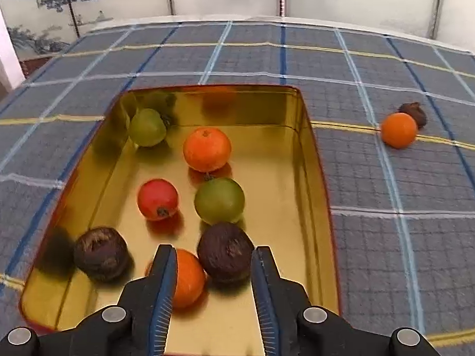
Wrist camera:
Looking at the picture, what's the actual width of the dark brown wrinkled fruit seen at column 225, row 249 (cm)? 3.5 cm.
Checking: how far is the dark brown wrinkled fruit seen at column 225, row 249 from my camera right now (cm)? 19.2 cm.
